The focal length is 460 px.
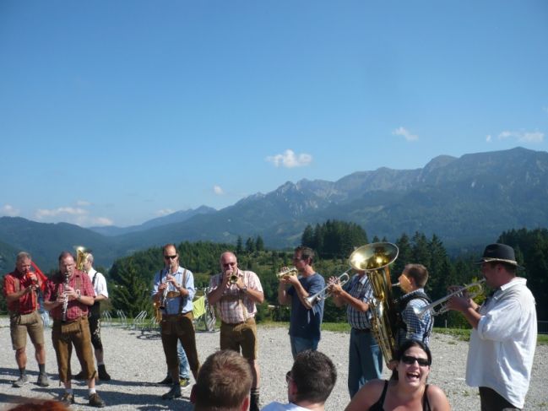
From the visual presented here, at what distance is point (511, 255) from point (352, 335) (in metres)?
2.22

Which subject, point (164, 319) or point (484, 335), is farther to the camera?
point (164, 319)

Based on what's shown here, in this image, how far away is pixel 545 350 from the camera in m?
10.9

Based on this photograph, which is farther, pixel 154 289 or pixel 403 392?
pixel 154 289

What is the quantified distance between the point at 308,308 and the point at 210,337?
24.8 ft

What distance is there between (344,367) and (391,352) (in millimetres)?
4900

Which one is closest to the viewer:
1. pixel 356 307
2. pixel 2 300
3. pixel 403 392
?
pixel 403 392

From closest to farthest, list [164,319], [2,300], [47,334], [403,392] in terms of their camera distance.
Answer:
[403,392], [164,319], [47,334], [2,300]

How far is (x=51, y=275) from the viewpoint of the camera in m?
6.51

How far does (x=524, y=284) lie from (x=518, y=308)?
244mm

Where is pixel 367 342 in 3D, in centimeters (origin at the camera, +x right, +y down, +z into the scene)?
(107, 156, 526)

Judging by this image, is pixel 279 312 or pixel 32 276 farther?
pixel 279 312

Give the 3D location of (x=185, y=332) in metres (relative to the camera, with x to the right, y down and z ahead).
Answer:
(-1.29, 1.85, 6.72)

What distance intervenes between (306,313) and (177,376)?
2249 millimetres

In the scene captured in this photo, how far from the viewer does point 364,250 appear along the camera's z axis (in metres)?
5.28

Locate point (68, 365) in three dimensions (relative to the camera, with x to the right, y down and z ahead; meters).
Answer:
(-2.93, 2.30, 6.58)

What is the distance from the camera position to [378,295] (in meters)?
4.72

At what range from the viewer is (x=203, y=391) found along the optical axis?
2.50 metres

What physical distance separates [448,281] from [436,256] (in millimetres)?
14741

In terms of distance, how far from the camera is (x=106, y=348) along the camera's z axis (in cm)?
1114

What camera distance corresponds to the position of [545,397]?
739 centimetres

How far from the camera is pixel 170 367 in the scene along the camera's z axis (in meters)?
6.86

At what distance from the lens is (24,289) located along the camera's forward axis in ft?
23.8
